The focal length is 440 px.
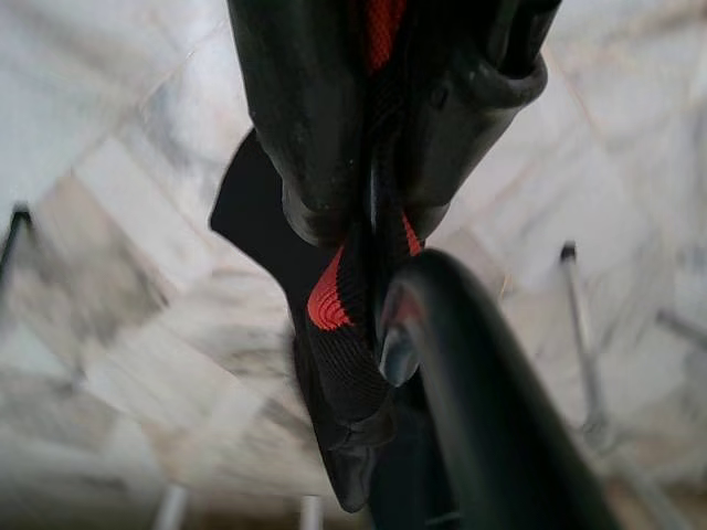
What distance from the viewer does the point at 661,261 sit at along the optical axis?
943 mm

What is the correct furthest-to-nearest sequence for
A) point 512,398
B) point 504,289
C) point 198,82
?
1. point 504,289
2. point 198,82
3. point 512,398

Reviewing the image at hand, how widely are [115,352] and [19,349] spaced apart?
0.215m

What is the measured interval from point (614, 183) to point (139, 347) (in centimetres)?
107.4

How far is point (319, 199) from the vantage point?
6.8 cm

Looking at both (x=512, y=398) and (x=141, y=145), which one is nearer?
(x=512, y=398)

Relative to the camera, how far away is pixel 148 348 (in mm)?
1017

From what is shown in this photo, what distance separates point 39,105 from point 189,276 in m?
0.386

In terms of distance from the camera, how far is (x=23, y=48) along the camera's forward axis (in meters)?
0.678

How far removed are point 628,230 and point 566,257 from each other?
5.70 inches

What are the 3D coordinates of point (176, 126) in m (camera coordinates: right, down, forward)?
(-0.300, -0.244, 0.747)

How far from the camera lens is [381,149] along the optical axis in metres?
0.064

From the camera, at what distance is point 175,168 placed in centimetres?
78.3

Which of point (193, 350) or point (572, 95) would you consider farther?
point (193, 350)

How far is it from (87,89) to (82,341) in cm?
57.3

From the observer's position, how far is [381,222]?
6.3 cm

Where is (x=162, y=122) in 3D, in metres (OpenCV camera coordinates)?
(-0.320, -0.249, 0.740)

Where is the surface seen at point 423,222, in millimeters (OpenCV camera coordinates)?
(13, -8, 79)

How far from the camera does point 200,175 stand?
79.4cm

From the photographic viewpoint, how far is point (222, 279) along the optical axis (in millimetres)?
923

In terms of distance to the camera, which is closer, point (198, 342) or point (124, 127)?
point (124, 127)

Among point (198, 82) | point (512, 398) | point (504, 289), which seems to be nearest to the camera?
point (512, 398)

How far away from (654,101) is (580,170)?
0.531 feet
